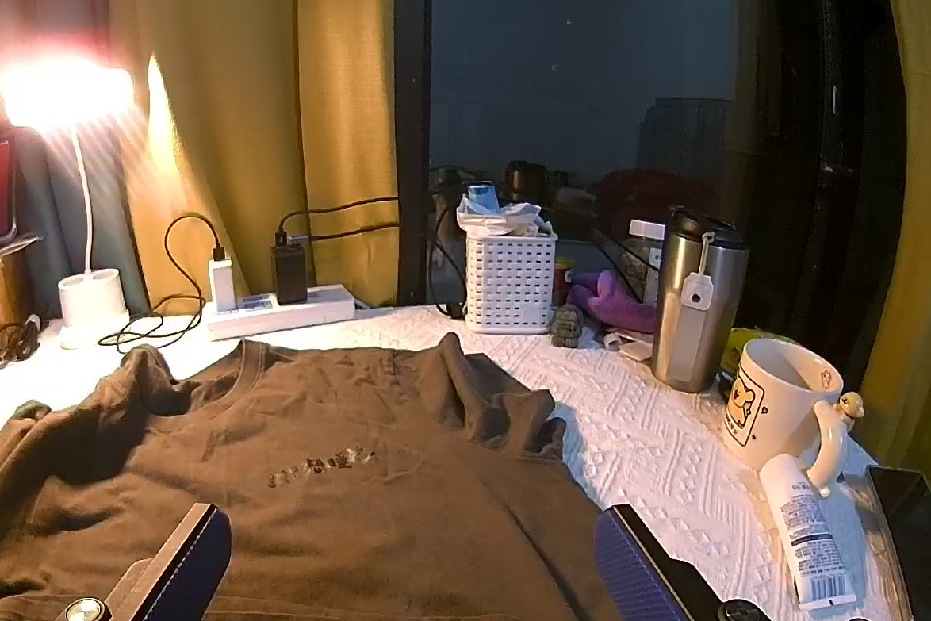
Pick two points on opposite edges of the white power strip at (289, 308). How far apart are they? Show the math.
Physical size ≈ 18.7 cm
Edge pixels: (202, 323), (354, 298)
Size in the image = √((354 - 202)² + (323 - 298)²) = 154 px
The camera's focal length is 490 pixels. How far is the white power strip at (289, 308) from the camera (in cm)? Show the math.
Distance = focal length × physical size / size in the image = 490 × 18.7 / 154 = 59.5 cm
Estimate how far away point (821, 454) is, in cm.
25.6
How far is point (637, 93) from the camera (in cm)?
68.7
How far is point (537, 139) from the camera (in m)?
0.65
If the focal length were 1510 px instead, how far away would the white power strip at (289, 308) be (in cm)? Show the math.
Distance = focal length × physical size / size in the image = 1510 × 18.7 / 154 = 183.4 cm
